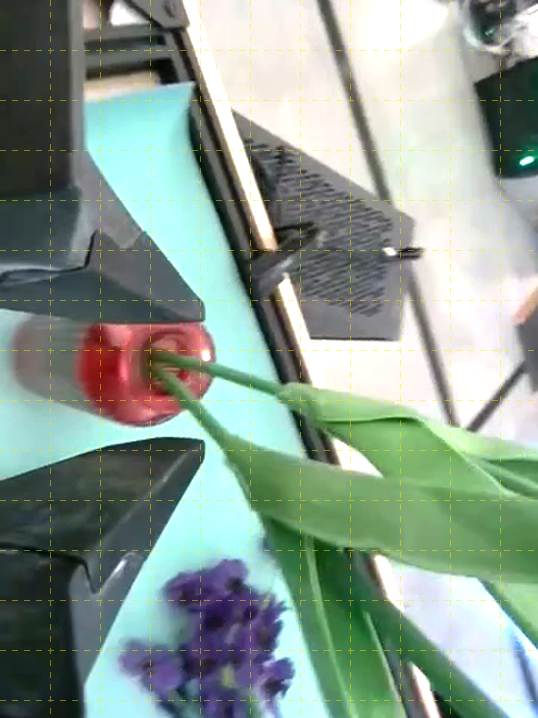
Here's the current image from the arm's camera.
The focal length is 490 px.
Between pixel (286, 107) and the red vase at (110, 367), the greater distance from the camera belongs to pixel (286, 107).
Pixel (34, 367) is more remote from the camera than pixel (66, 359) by 4 cm.
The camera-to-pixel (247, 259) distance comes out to 33 cm.
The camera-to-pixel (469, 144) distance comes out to 211 cm.
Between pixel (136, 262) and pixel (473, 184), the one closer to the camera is pixel (136, 262).
